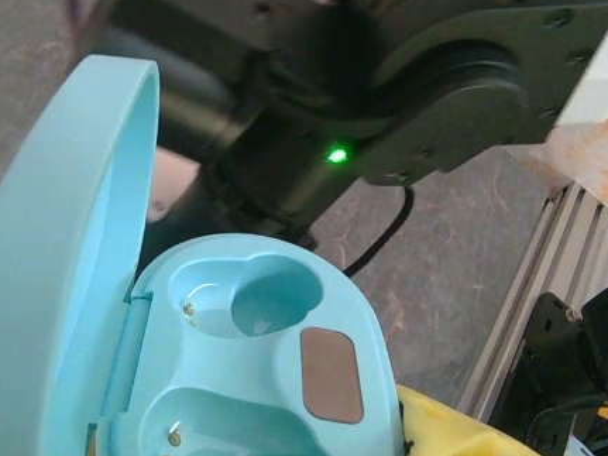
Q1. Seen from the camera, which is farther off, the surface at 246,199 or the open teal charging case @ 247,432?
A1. My answer is the surface at 246,199.

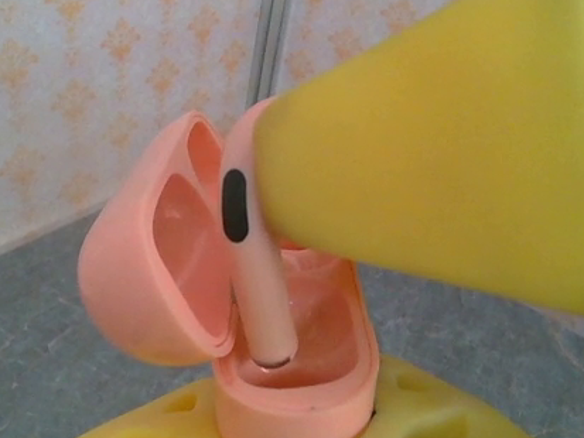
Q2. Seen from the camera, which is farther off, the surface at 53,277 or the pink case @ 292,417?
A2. My answer is the surface at 53,277.

